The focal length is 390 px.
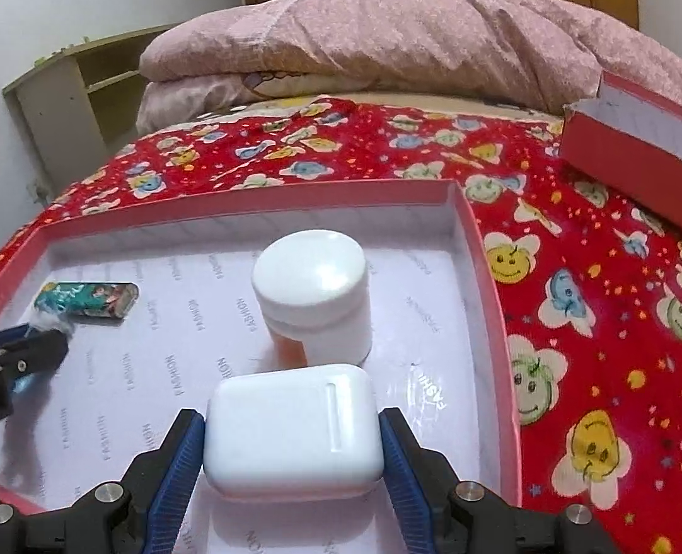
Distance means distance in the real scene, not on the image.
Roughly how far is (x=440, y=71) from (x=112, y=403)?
24.31 inches

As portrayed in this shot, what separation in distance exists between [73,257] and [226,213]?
0.424 ft

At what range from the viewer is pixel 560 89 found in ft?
1.592

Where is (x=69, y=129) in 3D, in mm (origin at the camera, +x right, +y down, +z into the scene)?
(-926, -554, 1049)

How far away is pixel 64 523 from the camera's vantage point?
0.173ft

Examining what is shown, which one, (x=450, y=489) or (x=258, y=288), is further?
(x=258, y=288)

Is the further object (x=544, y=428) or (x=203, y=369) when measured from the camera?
(x=203, y=369)

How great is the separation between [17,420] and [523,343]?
24.8cm

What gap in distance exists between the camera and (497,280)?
0.181 m

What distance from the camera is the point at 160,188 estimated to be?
12.82 inches

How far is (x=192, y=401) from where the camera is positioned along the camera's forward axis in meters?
0.145

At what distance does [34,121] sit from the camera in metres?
1.027

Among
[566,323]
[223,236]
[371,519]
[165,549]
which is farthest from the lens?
[223,236]

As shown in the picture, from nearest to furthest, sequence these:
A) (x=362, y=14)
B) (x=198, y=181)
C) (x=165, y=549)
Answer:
(x=165, y=549) → (x=198, y=181) → (x=362, y=14)

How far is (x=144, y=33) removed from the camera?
1.167m

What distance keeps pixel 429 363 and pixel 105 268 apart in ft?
0.664

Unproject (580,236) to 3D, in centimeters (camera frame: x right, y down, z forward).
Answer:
(15.1, -2.9, 21.0)

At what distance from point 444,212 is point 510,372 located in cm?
10.2

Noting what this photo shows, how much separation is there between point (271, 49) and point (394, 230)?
553 millimetres

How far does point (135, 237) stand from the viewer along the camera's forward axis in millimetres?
220

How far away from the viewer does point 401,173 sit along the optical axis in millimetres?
291

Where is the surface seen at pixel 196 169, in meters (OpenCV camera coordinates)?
(-0.136, -0.107, 0.349)
